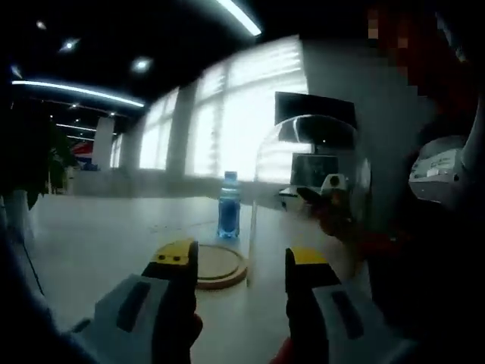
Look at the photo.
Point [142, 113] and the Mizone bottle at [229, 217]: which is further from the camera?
point [142, 113]
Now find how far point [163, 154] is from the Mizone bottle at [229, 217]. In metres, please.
2.76 metres
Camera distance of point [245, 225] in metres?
0.63 metres
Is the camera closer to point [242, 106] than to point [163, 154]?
yep
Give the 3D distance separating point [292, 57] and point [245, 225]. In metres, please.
1.87 metres
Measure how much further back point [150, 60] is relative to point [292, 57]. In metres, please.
0.51 metres
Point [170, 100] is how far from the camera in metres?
2.89 metres
